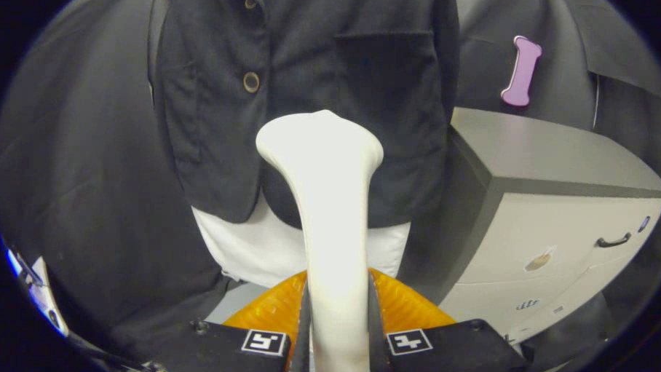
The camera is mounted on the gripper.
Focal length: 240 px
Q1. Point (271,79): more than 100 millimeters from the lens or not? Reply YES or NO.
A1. YES.

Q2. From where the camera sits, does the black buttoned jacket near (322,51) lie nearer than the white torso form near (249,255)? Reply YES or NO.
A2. YES.

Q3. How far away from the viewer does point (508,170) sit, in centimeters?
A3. Around 16.2 centimeters.

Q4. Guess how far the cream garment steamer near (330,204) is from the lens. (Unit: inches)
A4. 5.2 inches from the camera.

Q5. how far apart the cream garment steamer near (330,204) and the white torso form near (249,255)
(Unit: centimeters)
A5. Straight line: 28.4 centimeters.

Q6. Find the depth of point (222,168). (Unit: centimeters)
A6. Close to 28.5 centimeters.

